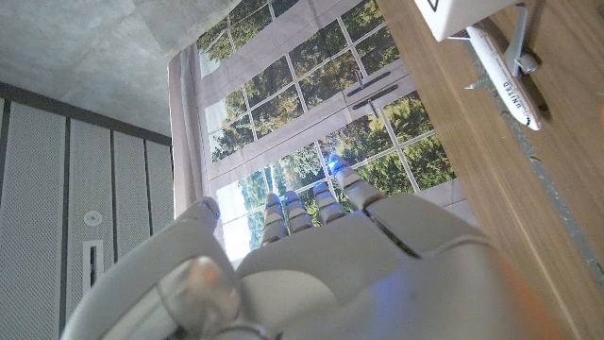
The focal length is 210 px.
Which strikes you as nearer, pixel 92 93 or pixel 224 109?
pixel 224 109

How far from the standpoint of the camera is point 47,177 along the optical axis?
1055mm

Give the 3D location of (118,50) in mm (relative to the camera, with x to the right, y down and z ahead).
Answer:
(-835, -534, 987)

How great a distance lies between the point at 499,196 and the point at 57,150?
176.4 cm

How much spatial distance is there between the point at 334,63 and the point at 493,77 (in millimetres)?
496

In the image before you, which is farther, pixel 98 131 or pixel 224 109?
pixel 98 131

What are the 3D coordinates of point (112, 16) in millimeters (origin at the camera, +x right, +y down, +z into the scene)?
(-754, -595, 865)

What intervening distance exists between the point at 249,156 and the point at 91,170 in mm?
1091

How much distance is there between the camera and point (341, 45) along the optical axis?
662mm

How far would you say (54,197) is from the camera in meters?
1.05

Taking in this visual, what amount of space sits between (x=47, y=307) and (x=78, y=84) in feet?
3.17

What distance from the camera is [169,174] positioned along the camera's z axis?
1.49m

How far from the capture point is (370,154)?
571 millimetres

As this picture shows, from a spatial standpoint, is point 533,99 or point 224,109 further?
point 224,109

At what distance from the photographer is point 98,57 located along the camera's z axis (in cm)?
98.9

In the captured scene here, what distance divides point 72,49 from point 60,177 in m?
0.58

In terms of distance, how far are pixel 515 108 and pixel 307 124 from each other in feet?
1.63

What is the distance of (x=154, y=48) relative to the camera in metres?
1.02

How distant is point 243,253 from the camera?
662 mm

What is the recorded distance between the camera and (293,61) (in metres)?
0.73

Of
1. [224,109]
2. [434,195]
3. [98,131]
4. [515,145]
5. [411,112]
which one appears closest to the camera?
[515,145]

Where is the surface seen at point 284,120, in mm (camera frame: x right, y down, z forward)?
(-42, -166, 700)

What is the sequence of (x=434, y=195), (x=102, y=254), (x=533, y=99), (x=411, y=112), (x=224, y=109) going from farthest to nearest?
(x=102, y=254)
(x=224, y=109)
(x=411, y=112)
(x=434, y=195)
(x=533, y=99)
